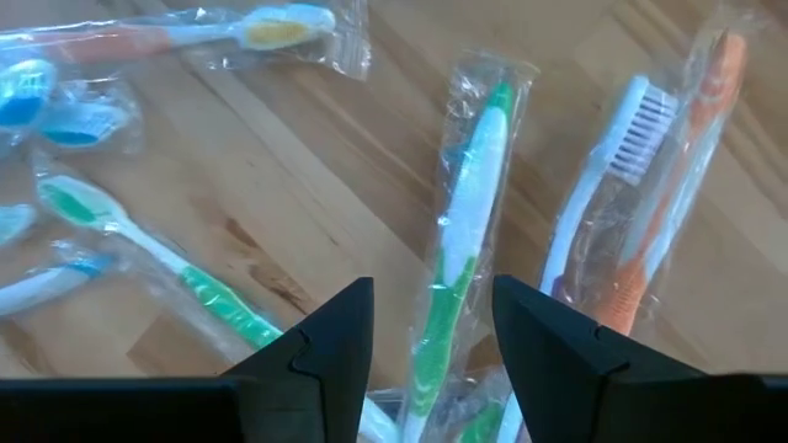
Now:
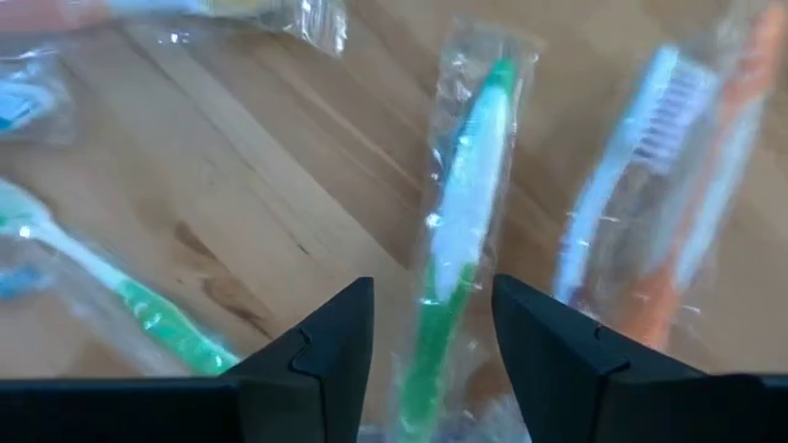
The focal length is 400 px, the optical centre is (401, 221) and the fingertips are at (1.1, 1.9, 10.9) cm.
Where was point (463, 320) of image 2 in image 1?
[466, 303]
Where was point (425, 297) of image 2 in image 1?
[435, 282]
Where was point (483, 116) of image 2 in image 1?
[485, 133]
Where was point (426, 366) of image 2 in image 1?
[436, 338]
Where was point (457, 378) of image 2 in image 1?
[461, 350]
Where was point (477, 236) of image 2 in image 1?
[479, 236]
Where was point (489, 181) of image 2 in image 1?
[489, 190]
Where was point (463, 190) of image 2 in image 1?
[468, 196]
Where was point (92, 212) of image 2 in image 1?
[160, 210]
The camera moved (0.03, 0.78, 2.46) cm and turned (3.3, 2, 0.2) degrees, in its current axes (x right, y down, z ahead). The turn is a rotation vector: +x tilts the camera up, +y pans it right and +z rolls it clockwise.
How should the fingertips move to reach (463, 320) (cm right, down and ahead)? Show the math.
Same point in image 1: (466, 303)
Lens distortion: small
Without the rotation = (466, 303) rotated by (-3.3, -2, -0.2) degrees = (453, 327)
Shift in x = 453 − 463 = -10 px
Pixels from centre = 453 − 401 = 52 px
Depth = (focal length × move right − pixels from centre × move ahead) ÷ shift = (400 × 0.03 − 52 × 2.46) ÷ (-10) = (12 − 127.92) ÷ (-10) = -115.92 ÷ (-10) = 11.6 cm
Right of the camera = (x − centre x) × depth ÷ focal length = (463 − 401) × 11.6 ÷ 400 = 1.8 cm
Down from the camera = (y − centre y) × depth ÷ focal length = (320 − 221) × 11.6 ÷ 400 = 2.9 cm
From the fingertips = (right, down, depth) − fingertips = (1.8, 2.9, 11.6) − (1.1, 1.9, 10.9) = (0.7, 1.0, 0.7) cm
Between the fingers? maybe
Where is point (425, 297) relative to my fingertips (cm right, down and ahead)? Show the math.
Same point in image 1: (435, 282)
Lens distortion: small
Without the rotation = (435, 282) rotated by (-3.3, -2, -0.2) degrees = (422, 306)
Shift in y = 306 − 297 = 9 px, too small to triangulate
Depth by eye ≈ 11.4 cm
Right of the camera = (x − centre x) × depth ÷ focal length = (425 − 401) × 11.4 ÷ 400 = 0.7 cm
Down from the camera = (y − centre y) × depth ÷ focal length = (297 − 221) × 11.4 ÷ 400 = 2.2 cm
From the fingertips = (right, down, depth) − fingertips = (0.7, 2.2, 11.4) − (1.1, 1.9, 10.9) = (-0.4, 0.3, 0.5) cm
Between the fingers? yes
